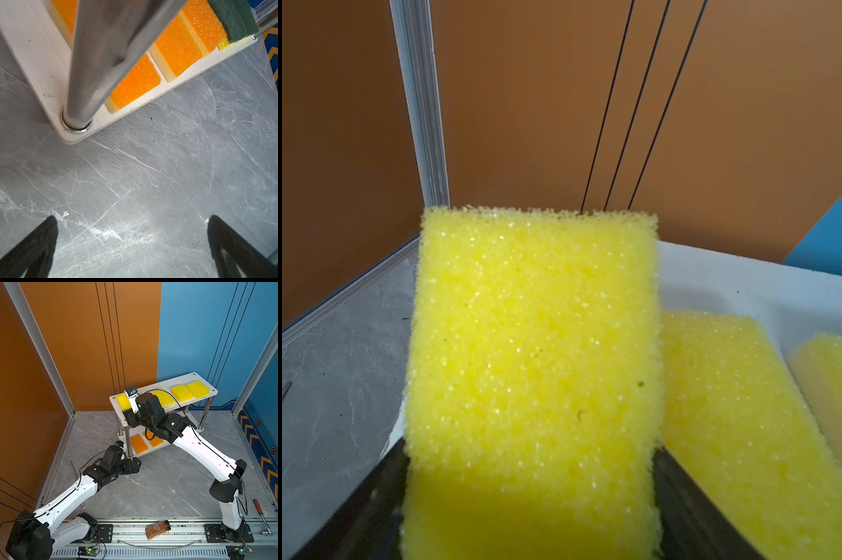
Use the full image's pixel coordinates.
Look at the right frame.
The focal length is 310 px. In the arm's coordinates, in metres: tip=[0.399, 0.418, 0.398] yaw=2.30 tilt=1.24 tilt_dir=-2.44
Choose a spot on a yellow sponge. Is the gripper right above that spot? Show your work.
Yellow sponge: pixel (534, 339)
Spot straight below the gripper: (535, 453)
Offset right in the picture: about -0.004 m
Offset up in the picture: about 0.015 m
Picture right, in the arm's axes = (cos(yaw), sin(yaw)) = (cos(2.30), sin(2.30)) = (-0.666, 0.746)
Picture up, in the arm's axes = (-sin(yaw), cos(yaw)) = (-0.746, -0.666)
Move = offset right * picture right + offset up * picture up = -0.004 * (-0.666, 0.746) + 0.015 * (-0.746, -0.666) = (-0.009, -0.013) m
New position = tip + move = (0.399, 0.418) + (-0.009, -0.013) = (0.390, 0.405) m
Distance to move = sqrt((-0.009)^2 + (-0.013)^2) = 0.016 m
Lined up (within 0.02 m)? 0.016 < 0.02, so yes
